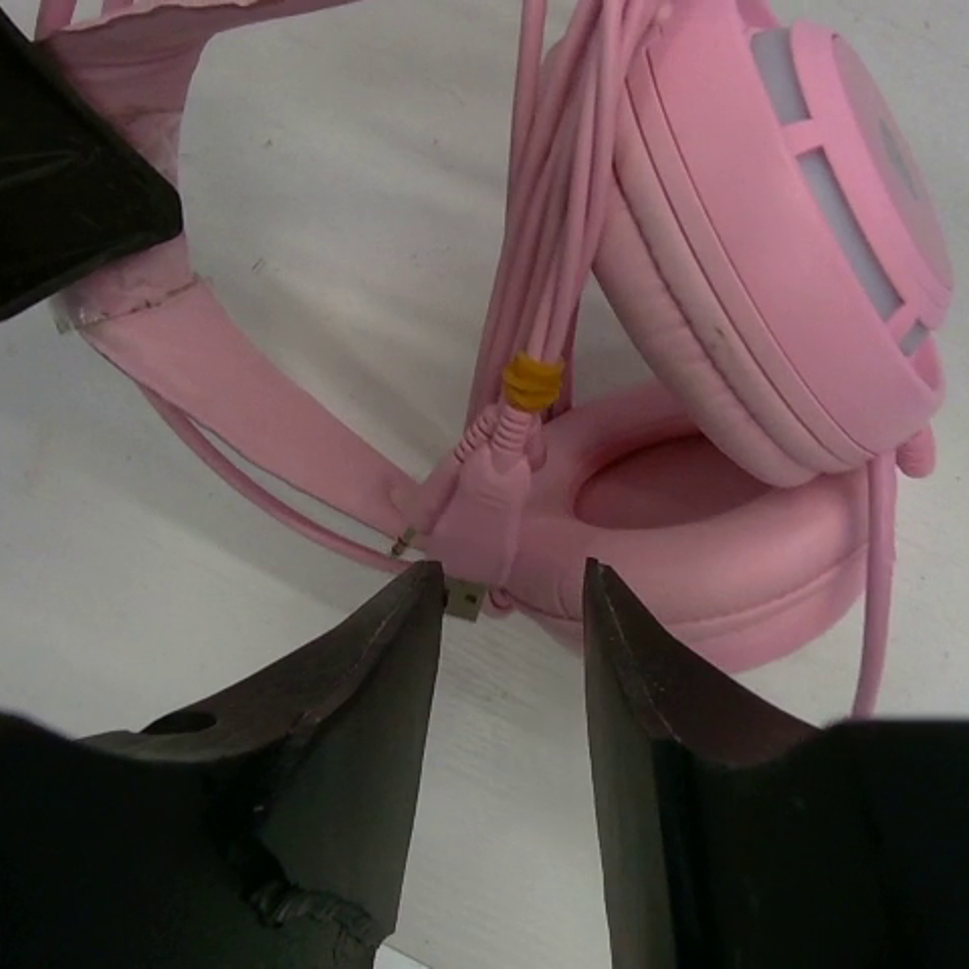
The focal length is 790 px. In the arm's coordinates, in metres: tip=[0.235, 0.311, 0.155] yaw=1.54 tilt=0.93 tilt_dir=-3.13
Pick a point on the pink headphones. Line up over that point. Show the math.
Pink headphones: pixel (711, 156)
Going straight down, the gripper lands at: (522, 576)
Offset right in the image ≈ 0.034 m
Offset up in the image ≈ 0.071 m
Image right, in the arm's axes = (cos(yaw), sin(yaw)) = (cos(1.54), sin(1.54)) = (0.031, 1.000)
Image up, in the arm's axes = (-sin(yaw), cos(yaw)) = (-1.000, 0.031)
Move = offset right × image right + offset up × image up = 0.034 × (0.031, 1.000) + 0.071 × (-1.000, 0.031) = (-0.070, 0.036) m
Target = tip + move = (0.235, 0.311) + (-0.070, 0.036) = (0.165, 0.347) m
Distance to move = √((-0.070)² + 0.036²) = 0.079 m
Lined up before the move (within 0.02 m)? 0.079 ≥ 0.02, so no
